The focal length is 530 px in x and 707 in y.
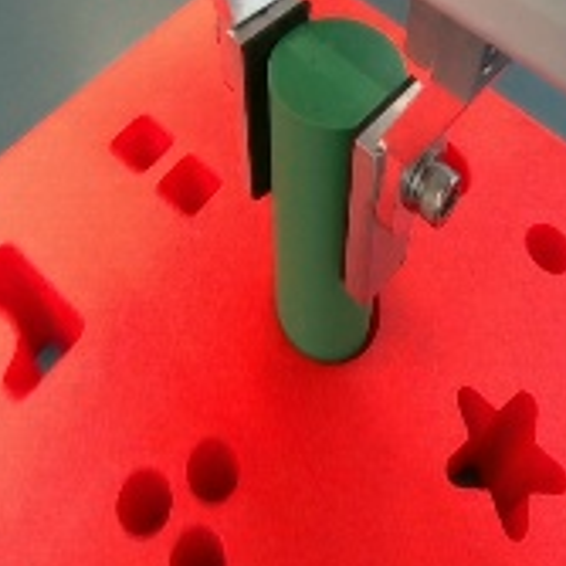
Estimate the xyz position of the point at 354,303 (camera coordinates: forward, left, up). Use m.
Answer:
(0.156, -0.021, -0.005)

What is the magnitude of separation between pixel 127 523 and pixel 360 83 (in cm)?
10.9

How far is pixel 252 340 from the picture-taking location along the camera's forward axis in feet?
0.56

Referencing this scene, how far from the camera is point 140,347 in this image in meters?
0.17

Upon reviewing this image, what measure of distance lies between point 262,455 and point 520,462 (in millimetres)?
85

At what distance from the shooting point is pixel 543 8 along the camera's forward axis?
6.4 cm

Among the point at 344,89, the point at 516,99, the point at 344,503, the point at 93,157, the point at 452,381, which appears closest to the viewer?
the point at 344,89

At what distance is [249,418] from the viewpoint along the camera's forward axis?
0.16 metres

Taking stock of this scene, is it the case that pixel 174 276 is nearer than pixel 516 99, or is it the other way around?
pixel 174 276

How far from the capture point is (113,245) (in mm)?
182

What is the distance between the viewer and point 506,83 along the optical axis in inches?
12.46

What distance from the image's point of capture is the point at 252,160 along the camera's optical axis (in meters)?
0.15

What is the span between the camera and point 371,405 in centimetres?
16.5

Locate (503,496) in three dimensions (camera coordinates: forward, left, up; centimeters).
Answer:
(17.3, -7.4, -5.4)

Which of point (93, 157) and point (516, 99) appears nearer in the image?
point (93, 157)

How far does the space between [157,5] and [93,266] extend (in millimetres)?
192

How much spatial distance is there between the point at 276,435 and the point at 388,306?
0.173ft

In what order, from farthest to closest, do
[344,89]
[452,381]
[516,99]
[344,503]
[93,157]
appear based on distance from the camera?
[516,99], [93,157], [452,381], [344,503], [344,89]

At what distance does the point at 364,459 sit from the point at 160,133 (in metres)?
0.12

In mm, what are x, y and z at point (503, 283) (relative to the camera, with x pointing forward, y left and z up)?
(188, -79, 0)

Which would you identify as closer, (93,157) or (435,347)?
(435,347)

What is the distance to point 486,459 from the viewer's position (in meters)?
0.18

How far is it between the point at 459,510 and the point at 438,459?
0.01 metres
